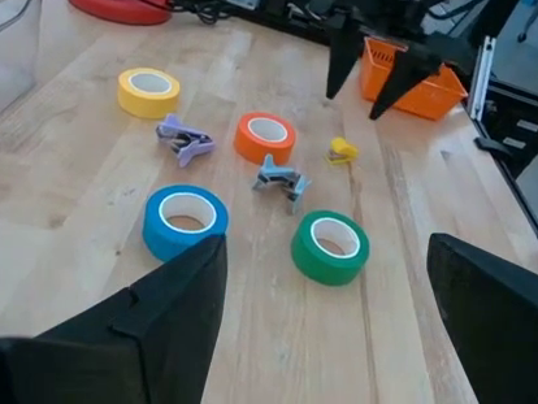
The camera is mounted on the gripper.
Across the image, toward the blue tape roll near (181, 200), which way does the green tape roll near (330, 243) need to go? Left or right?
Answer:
Left
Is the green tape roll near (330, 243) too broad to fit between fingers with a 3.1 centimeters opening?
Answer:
Yes
